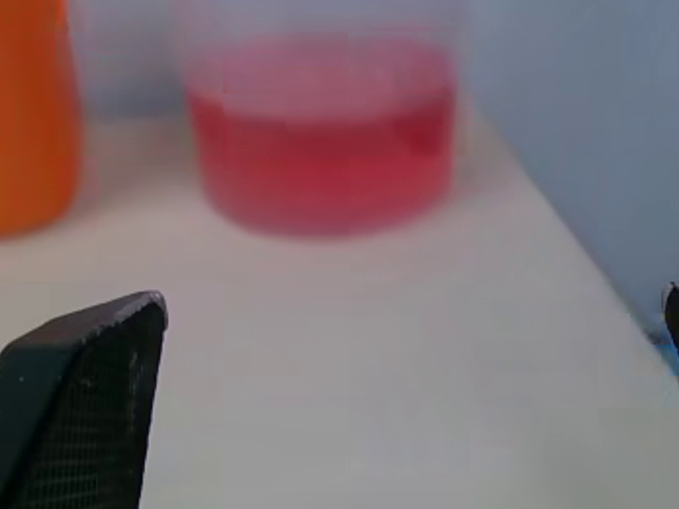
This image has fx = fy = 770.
Prompt: How far into the scene is pixel (x=449, y=179), counting from the camera?
Response: 46 centimeters

Prompt: Camera distance of pixel (x=65, y=73)?
Response: 46 centimeters

Prompt: Pick the farther one: pixel (x=345, y=257) or pixel (x=132, y=380).
Response: pixel (x=345, y=257)

Prompt: Could you tell me how far apart pixel (x=505, y=169) and pixel (x=104, y=449) really are?
Response: 42 centimeters

Prompt: Pixel (x=345, y=257) is how far from pixel (x=77, y=161)?
Response: 19 centimeters

